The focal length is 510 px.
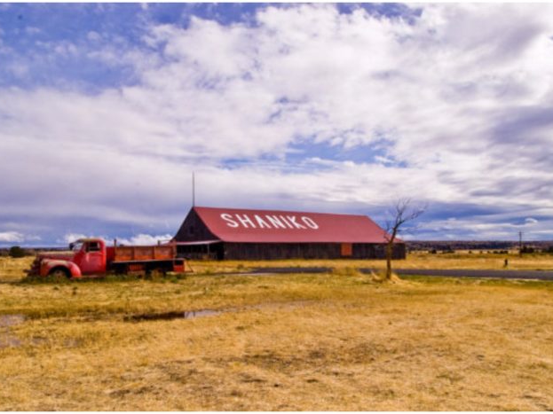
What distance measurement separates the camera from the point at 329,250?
200ft

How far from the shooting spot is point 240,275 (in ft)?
103

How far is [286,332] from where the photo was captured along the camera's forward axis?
12.0 m

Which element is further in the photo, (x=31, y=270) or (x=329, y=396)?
(x=31, y=270)

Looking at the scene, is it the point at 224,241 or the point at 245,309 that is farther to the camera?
the point at 224,241

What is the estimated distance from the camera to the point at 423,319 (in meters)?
14.0

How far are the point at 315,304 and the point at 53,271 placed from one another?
1556 cm

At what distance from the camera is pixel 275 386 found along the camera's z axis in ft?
24.7

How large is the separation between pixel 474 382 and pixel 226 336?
18.4 feet

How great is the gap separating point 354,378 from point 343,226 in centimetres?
5895

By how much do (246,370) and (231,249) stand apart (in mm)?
44893

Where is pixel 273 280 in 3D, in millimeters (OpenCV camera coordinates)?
(-146, 3865, 26896)

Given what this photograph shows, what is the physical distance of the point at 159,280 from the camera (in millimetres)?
27190

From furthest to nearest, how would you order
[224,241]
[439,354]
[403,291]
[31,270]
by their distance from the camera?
[224,241] > [31,270] > [403,291] > [439,354]

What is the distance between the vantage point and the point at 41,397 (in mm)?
7010

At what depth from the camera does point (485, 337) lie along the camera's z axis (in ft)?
37.6

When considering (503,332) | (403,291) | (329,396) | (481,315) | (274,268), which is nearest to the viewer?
(329,396)

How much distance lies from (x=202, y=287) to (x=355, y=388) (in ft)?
54.2

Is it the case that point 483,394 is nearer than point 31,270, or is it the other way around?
point 483,394

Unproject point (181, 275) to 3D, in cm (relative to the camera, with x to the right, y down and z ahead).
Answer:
(-575, 415, 3094)

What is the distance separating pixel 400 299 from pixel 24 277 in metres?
19.6

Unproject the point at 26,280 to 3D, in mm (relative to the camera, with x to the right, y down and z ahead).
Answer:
(-12432, 3667, 25167)

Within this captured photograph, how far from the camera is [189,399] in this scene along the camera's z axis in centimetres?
694
